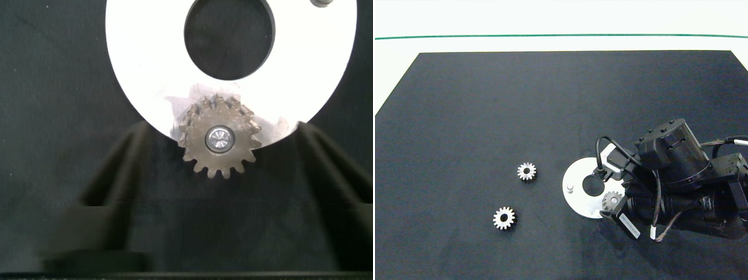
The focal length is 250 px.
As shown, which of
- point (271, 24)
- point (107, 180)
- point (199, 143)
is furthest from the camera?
point (271, 24)

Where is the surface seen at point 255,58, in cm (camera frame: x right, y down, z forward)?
(4.1, -4.8, 14.6)

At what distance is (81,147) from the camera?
0.170 metres

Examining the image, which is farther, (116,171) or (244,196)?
(244,196)

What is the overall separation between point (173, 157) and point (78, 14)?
0.334ft

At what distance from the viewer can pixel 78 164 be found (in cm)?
17.4

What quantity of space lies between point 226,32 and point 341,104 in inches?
3.27

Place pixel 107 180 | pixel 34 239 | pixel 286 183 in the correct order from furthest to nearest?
pixel 34 239 → pixel 286 183 → pixel 107 180

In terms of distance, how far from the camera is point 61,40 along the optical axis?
6.02 inches

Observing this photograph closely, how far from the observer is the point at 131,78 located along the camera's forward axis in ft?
0.482

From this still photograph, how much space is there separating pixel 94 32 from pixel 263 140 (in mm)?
118

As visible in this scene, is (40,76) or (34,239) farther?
(34,239)

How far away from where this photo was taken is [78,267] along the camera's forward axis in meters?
0.065

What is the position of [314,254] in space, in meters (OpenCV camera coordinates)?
(0.094, 0.084, 0.180)

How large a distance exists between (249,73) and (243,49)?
1.4 centimetres

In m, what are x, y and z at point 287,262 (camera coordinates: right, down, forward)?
(0.075, 0.091, 0.184)

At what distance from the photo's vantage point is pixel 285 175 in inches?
6.51

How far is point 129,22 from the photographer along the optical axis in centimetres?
13.8

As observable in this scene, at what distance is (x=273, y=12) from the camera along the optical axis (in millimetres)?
135

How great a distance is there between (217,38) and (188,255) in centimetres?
15.1

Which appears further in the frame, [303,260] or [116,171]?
[303,260]

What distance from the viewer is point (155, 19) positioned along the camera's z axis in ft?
0.452

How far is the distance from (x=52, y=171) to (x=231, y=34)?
0.482 ft
